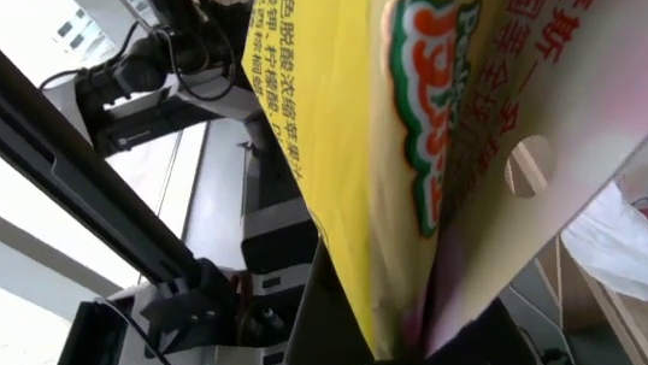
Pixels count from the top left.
> What's the depth of the surface at (618, 210) in this frame?
approximately 39.3 centimeters
> What's the depth of the surface at (143, 345) in this frame?
approximately 44.3 centimeters
> What's the depth of the surface at (106, 192) in this frame?
approximately 31.1 centimeters
> What's the depth of the surface at (255, 345) in this frame?
approximately 45.7 centimeters
